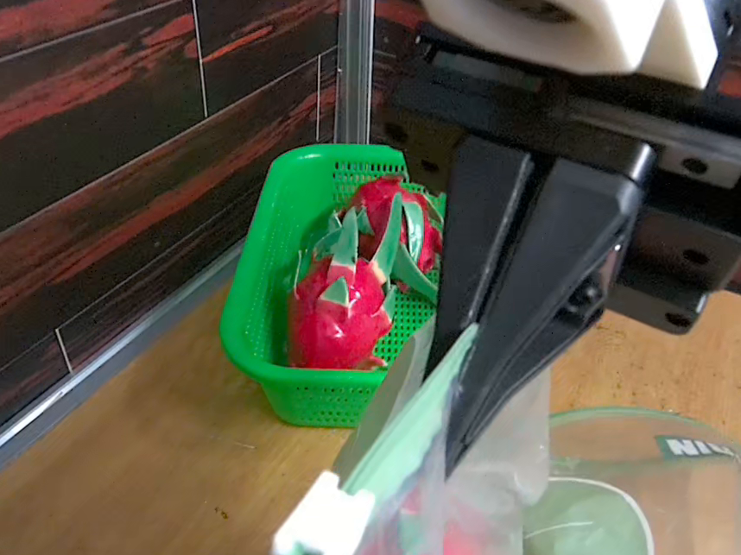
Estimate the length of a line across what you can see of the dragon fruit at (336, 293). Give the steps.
True size ≈ 8.2 cm
Edges: (293, 293), (385, 293)
Size in the image = 385 - 293 = 92 px
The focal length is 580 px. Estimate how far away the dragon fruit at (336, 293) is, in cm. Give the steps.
Depth = focal length * true size / size in the image = 580 * 8.2 / 92 = 51.7 cm
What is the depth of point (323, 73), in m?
0.776
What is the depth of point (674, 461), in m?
0.397
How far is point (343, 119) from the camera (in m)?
0.832
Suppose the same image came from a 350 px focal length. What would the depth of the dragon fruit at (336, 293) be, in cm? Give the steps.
Depth = focal length * true size / size in the image = 350 * 8.2 / 92 = 31.2 cm
